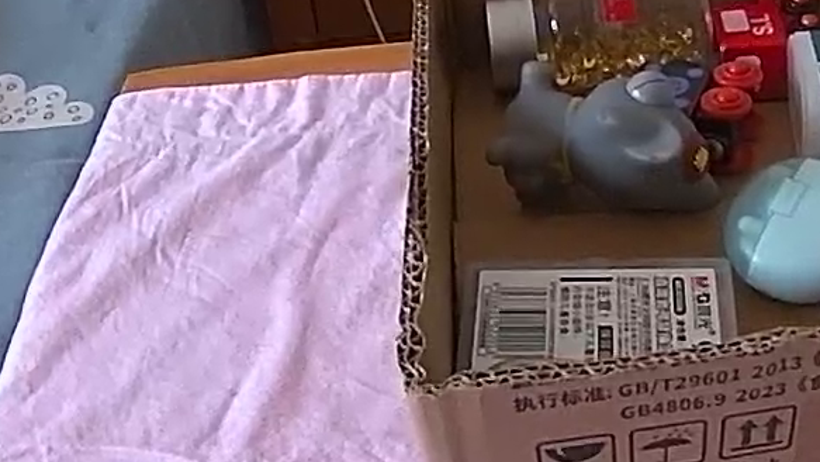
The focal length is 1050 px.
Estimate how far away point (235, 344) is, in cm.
35.8
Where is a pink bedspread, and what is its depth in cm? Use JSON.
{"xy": [214, 292], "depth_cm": 37.8}
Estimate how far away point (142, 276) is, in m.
0.384
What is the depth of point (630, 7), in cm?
41.3
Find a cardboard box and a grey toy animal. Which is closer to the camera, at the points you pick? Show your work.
Cardboard box: pixel (792, 413), depth ≈ 26.3 cm
Grey toy animal: pixel (629, 147), depth ≈ 33.5 cm
Comparison: 26.3 < 33.5
Closer to the camera: cardboard box
